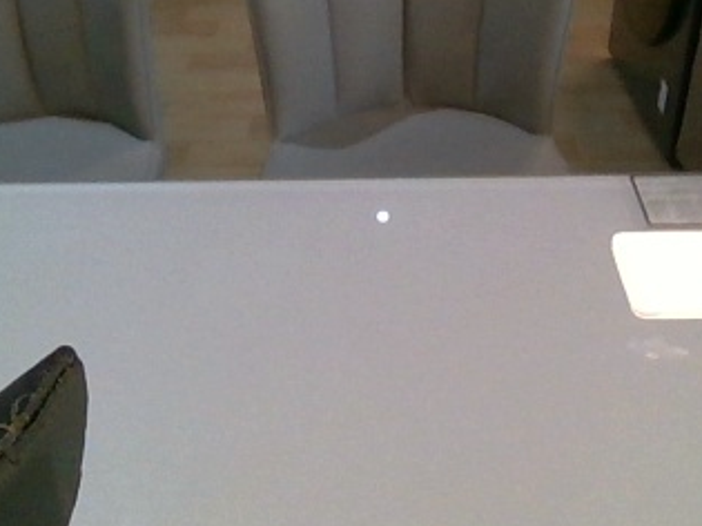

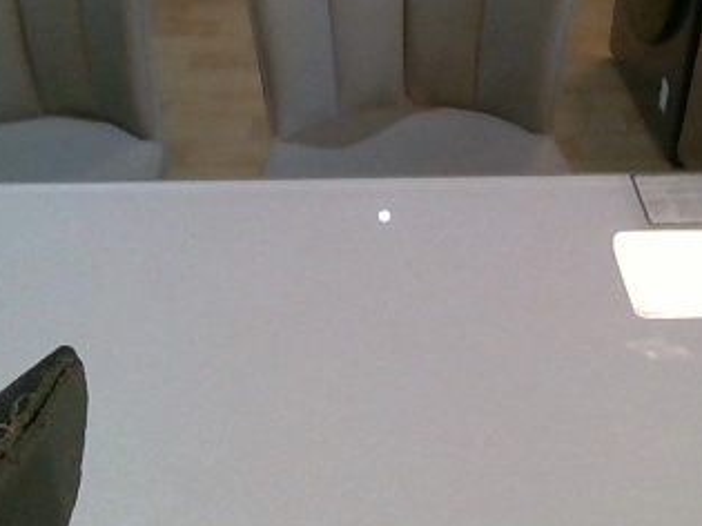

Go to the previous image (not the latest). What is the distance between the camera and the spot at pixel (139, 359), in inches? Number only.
24.5
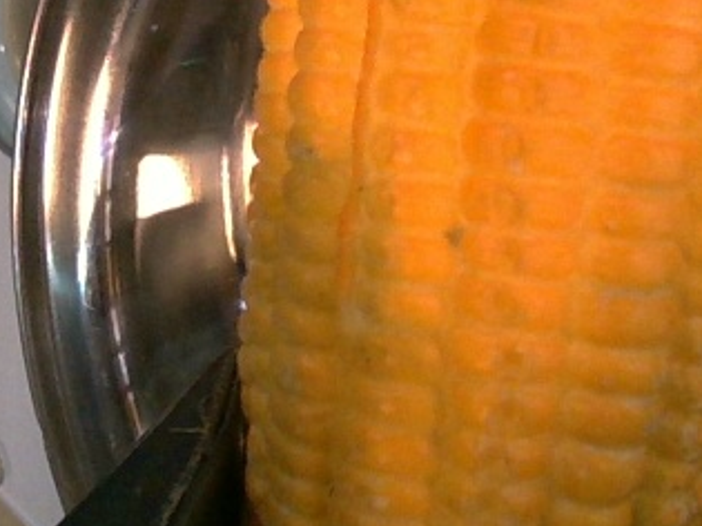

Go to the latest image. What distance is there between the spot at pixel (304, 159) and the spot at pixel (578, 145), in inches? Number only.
0.9
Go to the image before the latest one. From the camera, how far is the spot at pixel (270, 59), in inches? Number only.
46.3
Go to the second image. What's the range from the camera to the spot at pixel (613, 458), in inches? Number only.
21.2
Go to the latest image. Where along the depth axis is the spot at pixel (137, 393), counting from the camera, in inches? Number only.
8.5
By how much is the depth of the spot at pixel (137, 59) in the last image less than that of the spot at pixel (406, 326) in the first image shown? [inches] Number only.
17.3
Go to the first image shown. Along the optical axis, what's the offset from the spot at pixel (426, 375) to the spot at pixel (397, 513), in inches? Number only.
-3.5
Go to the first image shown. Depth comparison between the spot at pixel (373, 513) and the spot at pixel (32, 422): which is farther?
spot at pixel (373, 513)
